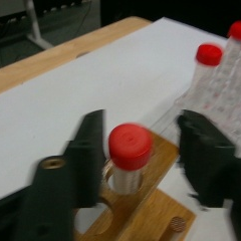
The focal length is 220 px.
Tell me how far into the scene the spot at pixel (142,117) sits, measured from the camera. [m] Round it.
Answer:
Around 0.30 metres.
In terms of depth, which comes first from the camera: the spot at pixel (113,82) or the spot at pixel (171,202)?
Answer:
The closer one is the spot at pixel (171,202).
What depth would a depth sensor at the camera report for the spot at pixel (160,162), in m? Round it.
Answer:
Its depth is about 0.15 metres.
